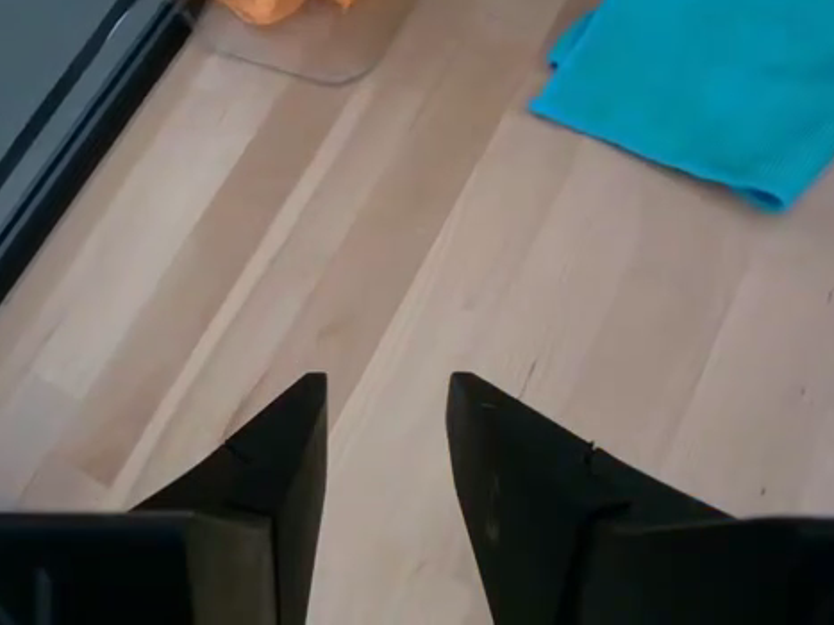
### from the fingertips, is the orange microfiber towel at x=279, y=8 under 0.1 m away
[1] Yes
[2] No
2

### is the gripper right of the blue cloth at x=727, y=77
[1] No
[2] Yes
1

### what's the forward distance to the blue cloth from the fingertips along the gripper's pointing direction
[1] 0.219 m
[2] 0.450 m
[3] 0.927 m
1

